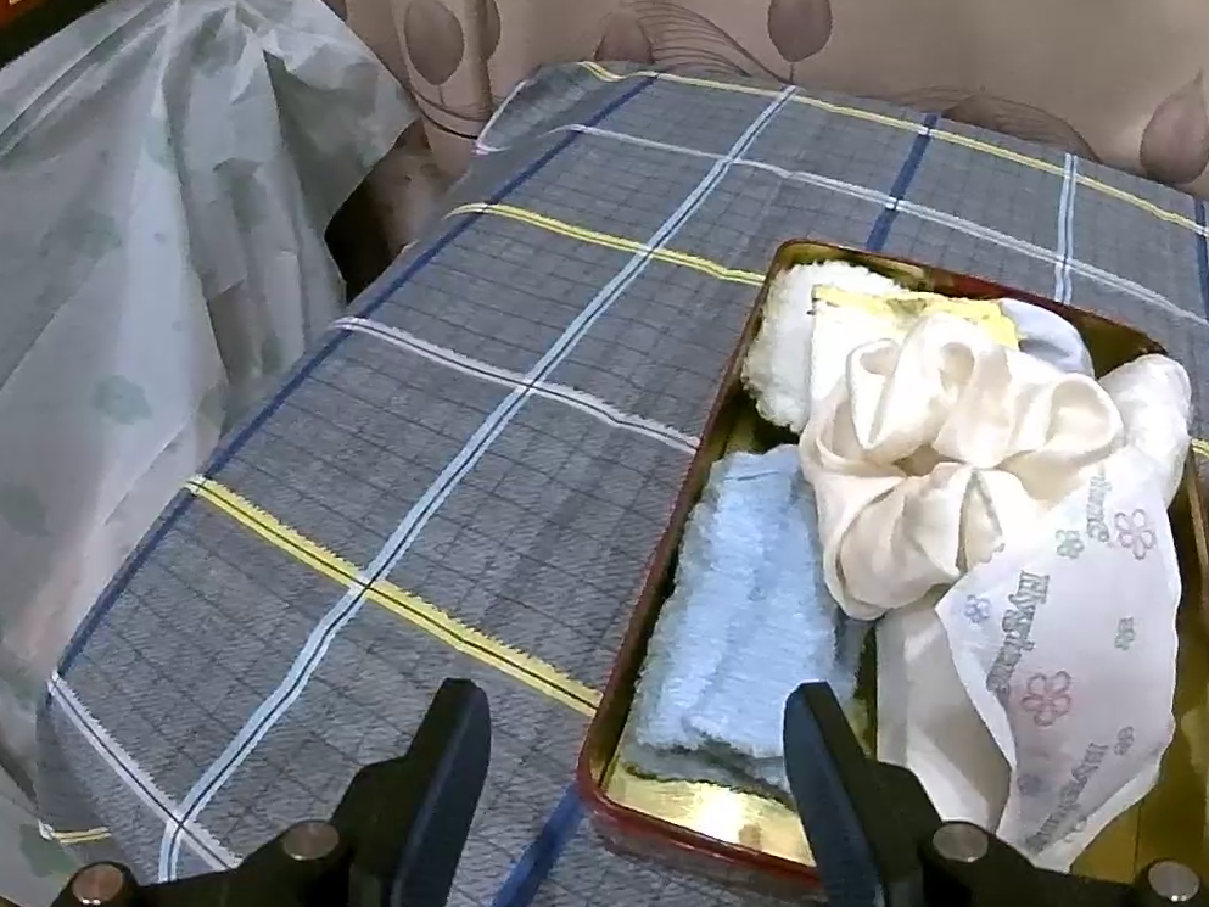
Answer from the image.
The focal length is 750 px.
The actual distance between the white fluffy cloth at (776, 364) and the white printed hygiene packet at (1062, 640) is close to 142 millimetres.
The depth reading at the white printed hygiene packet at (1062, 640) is 153 millimetres.
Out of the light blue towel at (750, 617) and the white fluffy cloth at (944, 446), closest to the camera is the white fluffy cloth.
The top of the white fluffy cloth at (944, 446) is 92 millimetres above the table.
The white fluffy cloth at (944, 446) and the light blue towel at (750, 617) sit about 70 millimetres from each other.
